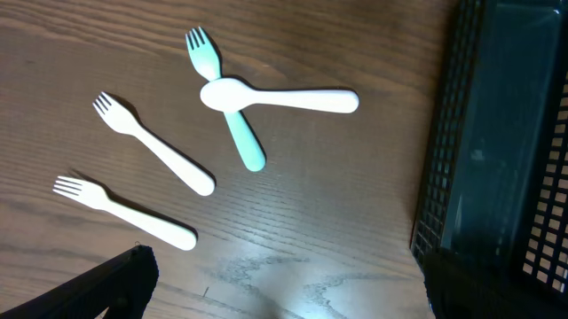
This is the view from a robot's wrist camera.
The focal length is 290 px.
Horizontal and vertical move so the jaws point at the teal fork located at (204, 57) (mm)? Approximately 83 millimetres left and 38 millimetres up.
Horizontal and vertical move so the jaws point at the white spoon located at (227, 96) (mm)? Approximately 60 millimetres left and 2 millimetres up.
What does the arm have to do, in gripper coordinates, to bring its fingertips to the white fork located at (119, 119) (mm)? Go 178 millimetres left, 22 millimetres down and 221 millimetres forward.
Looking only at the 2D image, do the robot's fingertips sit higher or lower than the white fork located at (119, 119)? In the 2D image, the robot's fingertips appear lower than the white fork located at (119, 119).
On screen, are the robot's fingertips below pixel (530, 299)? No.
